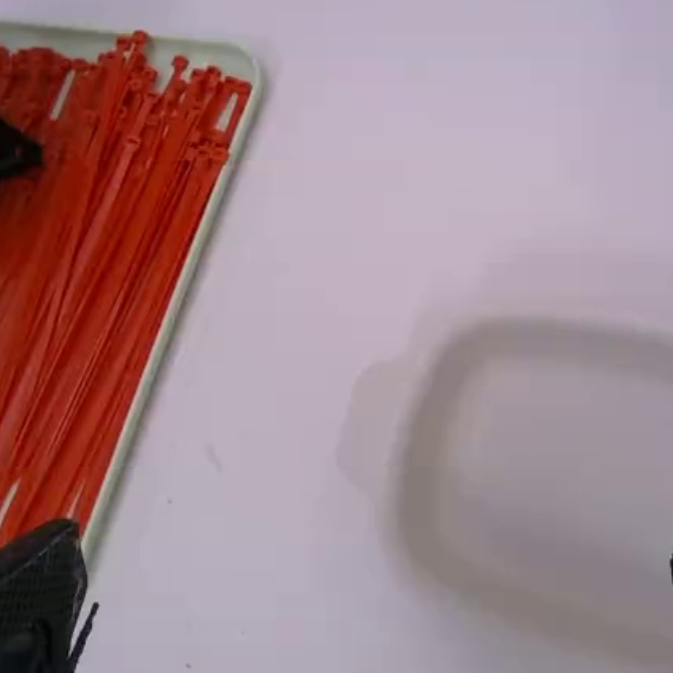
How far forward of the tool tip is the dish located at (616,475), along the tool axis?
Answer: ~16.1 centimetres
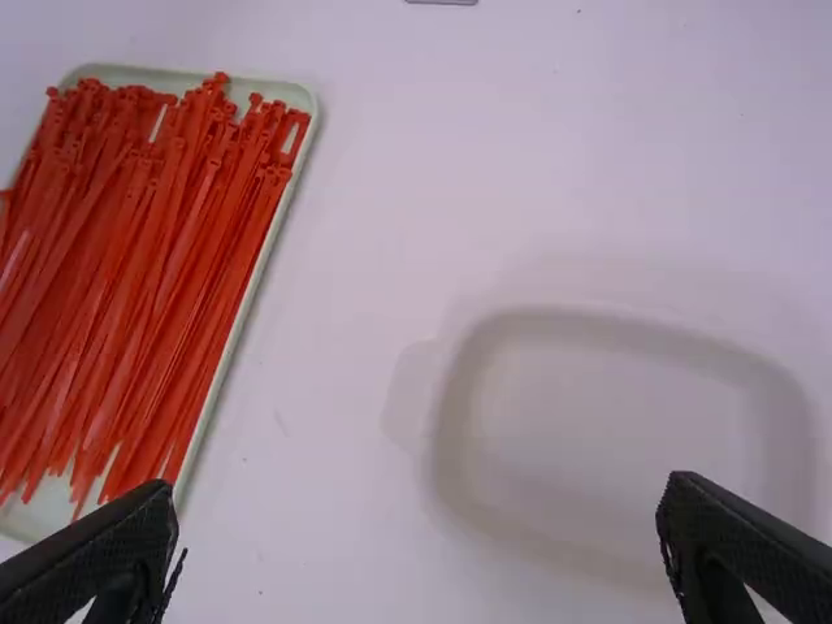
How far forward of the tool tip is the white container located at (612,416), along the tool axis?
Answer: ~17.1 centimetres
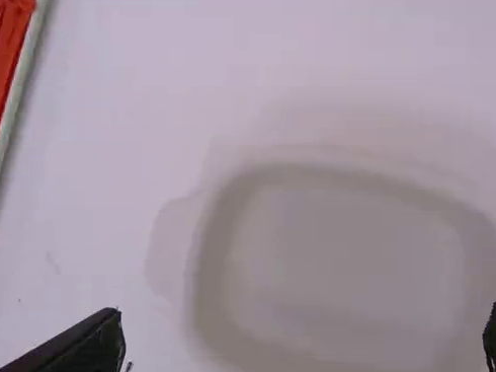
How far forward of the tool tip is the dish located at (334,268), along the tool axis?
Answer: ~14.8 centimetres
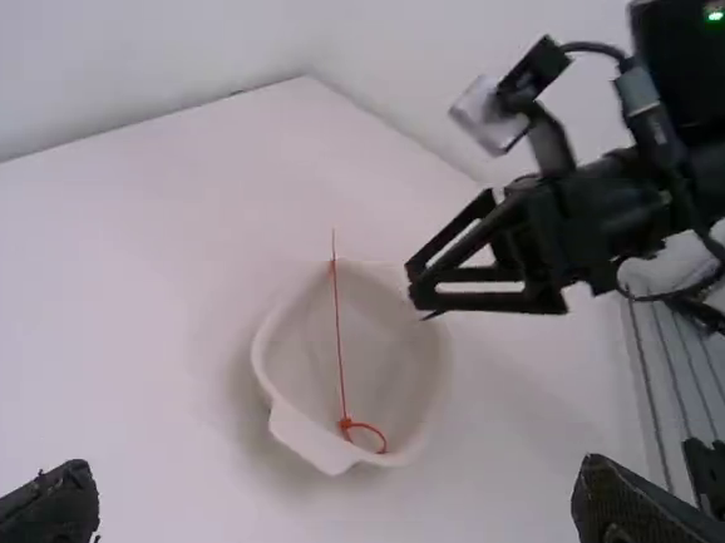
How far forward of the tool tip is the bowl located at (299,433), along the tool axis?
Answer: ~16.7 centimetres
